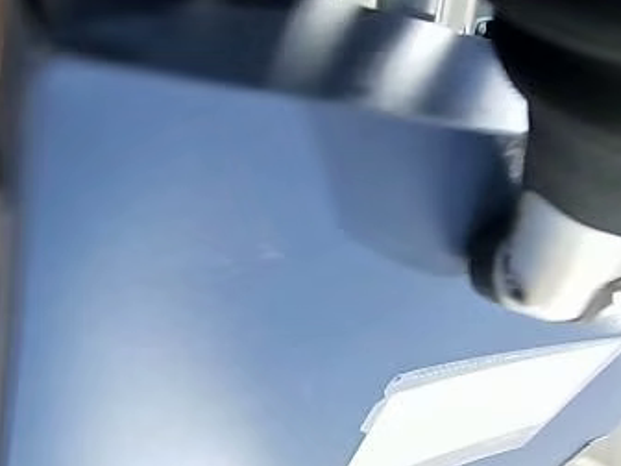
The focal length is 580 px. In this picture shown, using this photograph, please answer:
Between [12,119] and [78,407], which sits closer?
[12,119]

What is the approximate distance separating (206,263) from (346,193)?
2.7cm

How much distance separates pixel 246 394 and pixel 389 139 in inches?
2.51

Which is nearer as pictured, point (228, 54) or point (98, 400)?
point (228, 54)

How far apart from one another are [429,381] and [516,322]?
1.02 inches

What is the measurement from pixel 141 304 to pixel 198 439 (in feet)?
0.119

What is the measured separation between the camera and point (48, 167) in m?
0.080

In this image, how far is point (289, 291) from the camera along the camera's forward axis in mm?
102

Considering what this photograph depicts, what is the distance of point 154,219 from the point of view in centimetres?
9.0

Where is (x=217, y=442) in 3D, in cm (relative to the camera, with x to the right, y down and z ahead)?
(-1.9, 4.4, 12.3)

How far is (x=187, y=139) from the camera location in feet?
0.271

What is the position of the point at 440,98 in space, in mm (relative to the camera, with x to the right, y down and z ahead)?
(20, -21, 87)

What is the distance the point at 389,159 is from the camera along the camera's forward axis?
84mm

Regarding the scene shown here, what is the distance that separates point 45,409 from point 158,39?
0.210 ft

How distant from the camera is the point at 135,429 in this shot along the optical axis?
114 millimetres

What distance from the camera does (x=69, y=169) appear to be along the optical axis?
8.2cm

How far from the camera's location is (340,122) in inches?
3.09

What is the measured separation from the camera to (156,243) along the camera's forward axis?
0.094 meters

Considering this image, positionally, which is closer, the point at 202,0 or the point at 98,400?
the point at 202,0

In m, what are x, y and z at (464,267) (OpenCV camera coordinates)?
(0.030, 0.007, 0.110)

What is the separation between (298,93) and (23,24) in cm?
3.5
